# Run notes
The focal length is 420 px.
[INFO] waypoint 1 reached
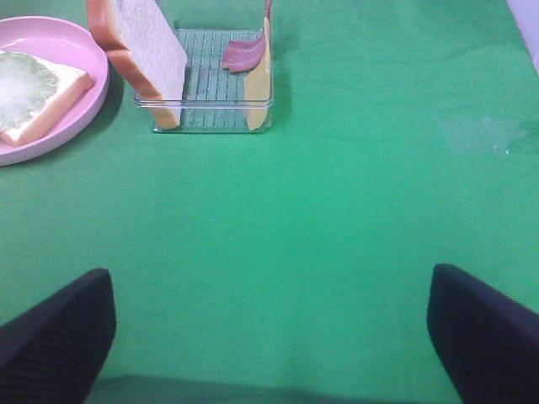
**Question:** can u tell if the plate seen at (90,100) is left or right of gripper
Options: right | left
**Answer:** left

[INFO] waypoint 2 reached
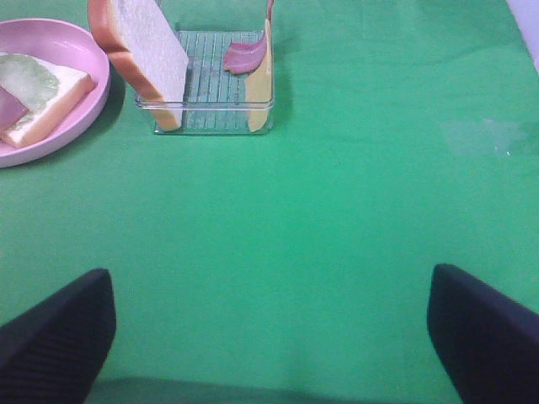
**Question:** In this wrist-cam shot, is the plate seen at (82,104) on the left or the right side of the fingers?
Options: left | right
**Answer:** left

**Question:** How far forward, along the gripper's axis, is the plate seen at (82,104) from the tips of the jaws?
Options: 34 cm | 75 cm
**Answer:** 34 cm

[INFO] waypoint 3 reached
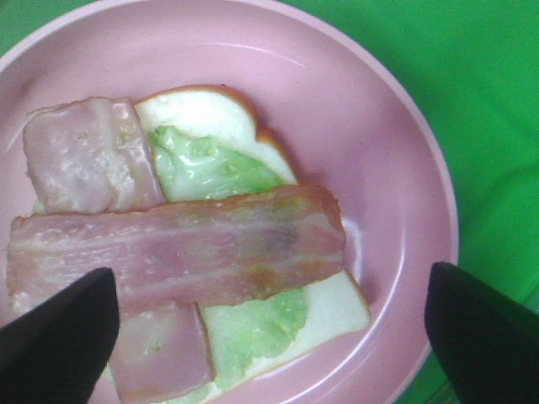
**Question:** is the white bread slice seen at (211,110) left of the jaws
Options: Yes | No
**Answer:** Yes

